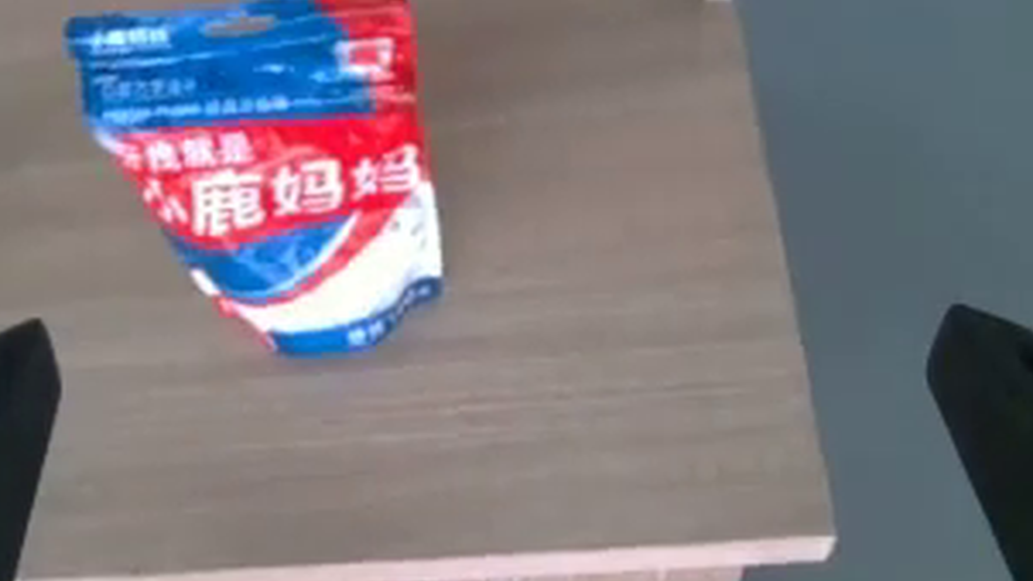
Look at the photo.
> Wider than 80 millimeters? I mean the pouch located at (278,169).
yes
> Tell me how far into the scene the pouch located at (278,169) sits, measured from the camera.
0.487 meters
